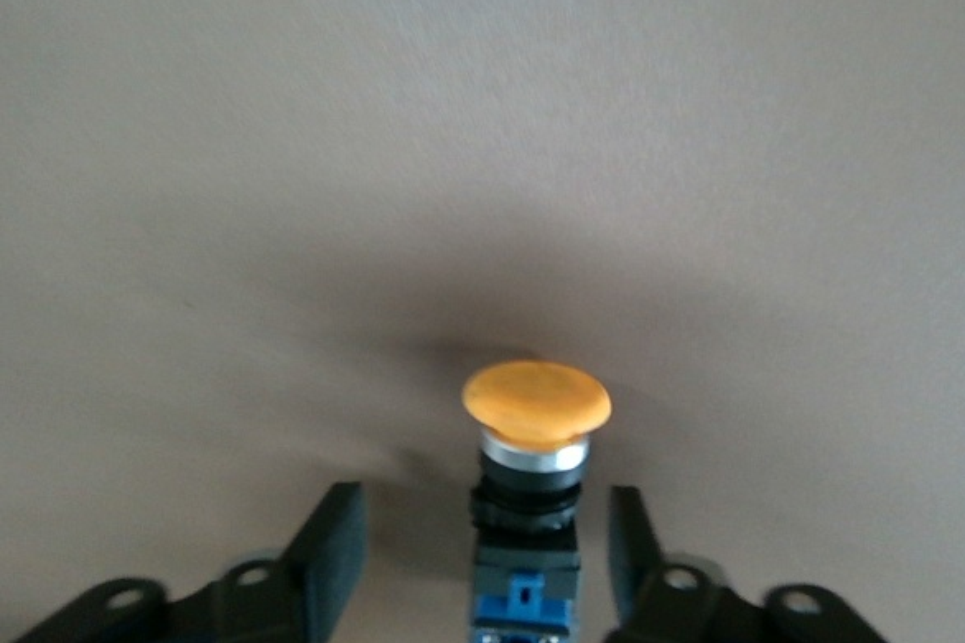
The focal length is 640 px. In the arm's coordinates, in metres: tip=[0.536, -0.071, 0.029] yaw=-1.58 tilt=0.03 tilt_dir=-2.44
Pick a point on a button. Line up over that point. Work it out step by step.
Button: pixel (531, 511)
Spot straight below the gripper: (490, 504)
Offset right in the image ≈ 0.011 m
Offset up in the image ≈ -0.002 m
Image right, in the arm's axes = (cos(yaw), sin(yaw)) = (cos(-1.58), sin(-1.58)) = (-0.009, -1.000)
Image up, in the arm's axes = (-sin(yaw), cos(yaw)) = (1.000, -0.009)
Move = offset right × image right + offset up × image up = 0.011 × (-0.009, -1.000) + (-0.002) × (1.000, -0.009) = (-0.002, -0.011) m
Target = tip + move = (0.536, -0.071) + (-0.002, -0.011) = (0.534, -0.082) m
Length of the move = √((-0.002)² + (-0.011)²) = 0.011 m
Lined up already (within 0.02 m)? 0.011 < 0.02, so yes
